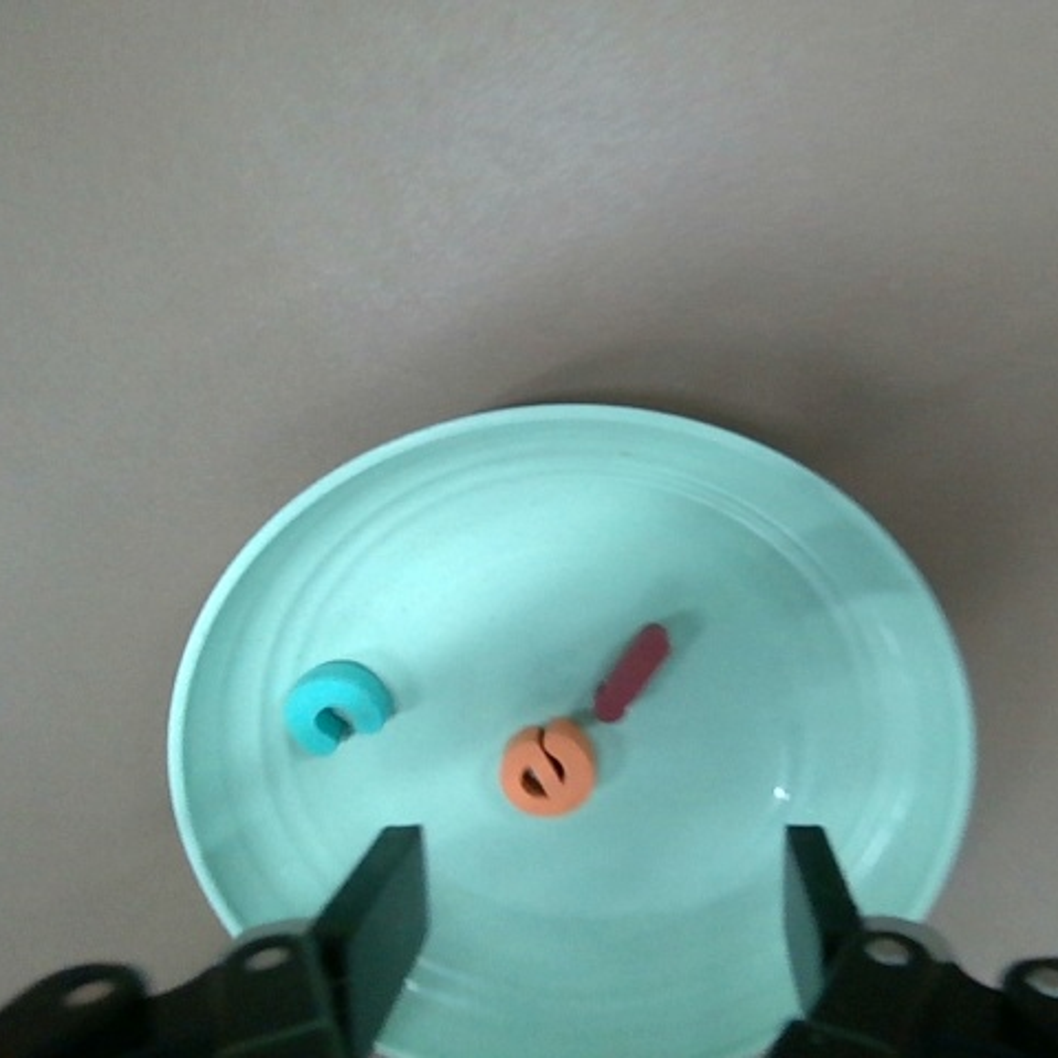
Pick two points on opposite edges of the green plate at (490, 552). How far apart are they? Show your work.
True size ≈ 19.1 cm
Opposite edges: (170, 731), (970, 731)
Size in the image = 970 - 170 = 800 px
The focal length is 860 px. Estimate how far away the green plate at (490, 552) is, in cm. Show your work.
Distance from the camera = focal length × true size / size in the image = 860 × 19.1 / 800 = 20.5 cm
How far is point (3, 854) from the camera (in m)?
0.236
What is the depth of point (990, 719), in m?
0.241
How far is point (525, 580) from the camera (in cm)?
21.4
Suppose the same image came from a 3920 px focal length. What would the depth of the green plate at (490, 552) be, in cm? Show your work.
Distance from the camera = focal length × true size / size in the image = 3920 × 19.1 / 800 = 93.6 cm
